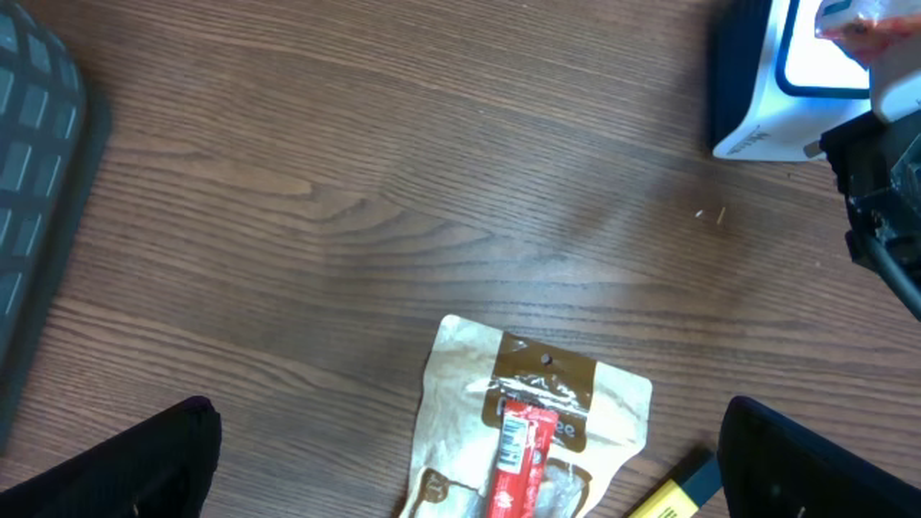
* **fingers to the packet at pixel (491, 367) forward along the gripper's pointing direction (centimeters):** 18.1
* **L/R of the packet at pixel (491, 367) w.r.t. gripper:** right
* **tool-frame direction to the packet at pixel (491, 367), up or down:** down
